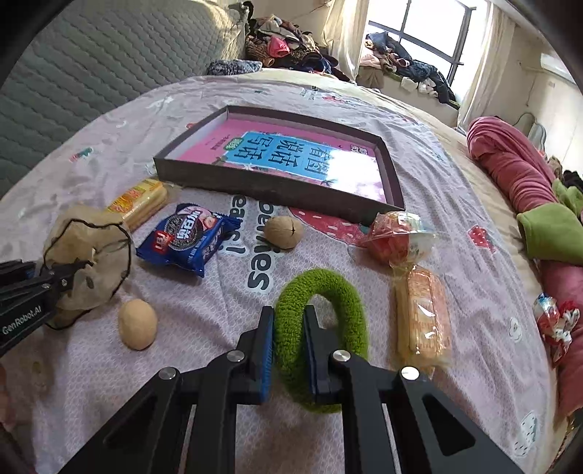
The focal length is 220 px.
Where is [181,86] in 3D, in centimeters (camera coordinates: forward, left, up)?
(53.0, 36.4, 56.7)

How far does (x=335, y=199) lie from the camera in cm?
22.4

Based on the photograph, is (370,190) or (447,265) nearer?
(447,265)

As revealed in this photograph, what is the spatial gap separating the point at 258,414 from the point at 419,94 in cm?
306.8

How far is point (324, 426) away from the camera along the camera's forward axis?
103 mm

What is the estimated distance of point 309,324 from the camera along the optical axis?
100 mm

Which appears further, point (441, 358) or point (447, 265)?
point (447, 265)

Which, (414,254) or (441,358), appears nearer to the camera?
(441,358)

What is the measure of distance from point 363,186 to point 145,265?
271 mm

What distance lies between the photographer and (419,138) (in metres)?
0.483

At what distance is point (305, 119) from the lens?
362mm

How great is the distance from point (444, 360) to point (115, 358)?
231mm

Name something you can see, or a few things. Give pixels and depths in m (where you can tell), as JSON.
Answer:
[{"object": "red sweet", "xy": [396, 237], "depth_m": 0.174}, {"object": "beige scrunchie", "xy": [91, 255]}, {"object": "blue cookie packet", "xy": [186, 237], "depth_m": 0.163}, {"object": "yellow packet", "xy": [140, 201], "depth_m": 0.178}, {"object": "walnut", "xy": [284, 233], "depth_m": 0.183}, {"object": "fuzzy green hair ring", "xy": [324, 292]}]

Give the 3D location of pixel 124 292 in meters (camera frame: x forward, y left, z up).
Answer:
(0.139, 0.130, -0.030)

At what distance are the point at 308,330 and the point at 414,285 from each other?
10.7cm

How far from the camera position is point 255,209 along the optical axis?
233mm

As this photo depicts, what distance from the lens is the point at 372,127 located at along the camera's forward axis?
0.436 metres

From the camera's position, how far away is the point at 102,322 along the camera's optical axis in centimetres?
11.9
